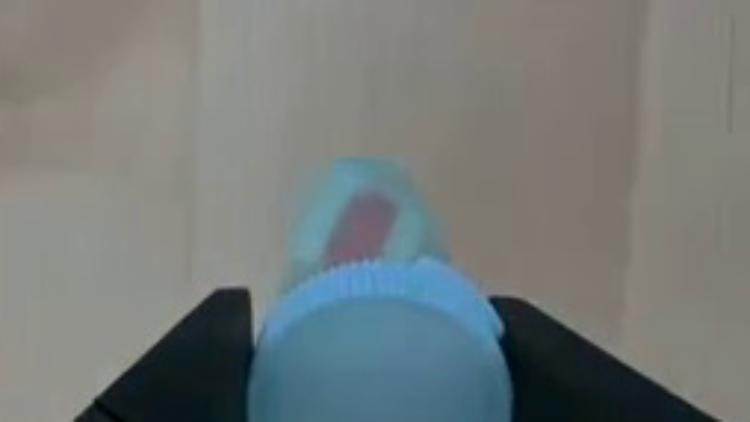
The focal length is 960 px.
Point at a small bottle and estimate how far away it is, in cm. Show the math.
Location: (382, 373)
Edges: (267, 319), (508, 379)
Span in the image = sqrt((508 - 267)^2 + (379 - 319)^2) = 248 px
Physical span ≈ 2.3 cm
Depth = focal length * physical span / span in the image = 960 * 2.3 / 248 = 8.9 cm
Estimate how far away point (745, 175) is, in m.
0.20
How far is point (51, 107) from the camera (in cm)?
20.9
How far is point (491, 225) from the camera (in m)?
0.20
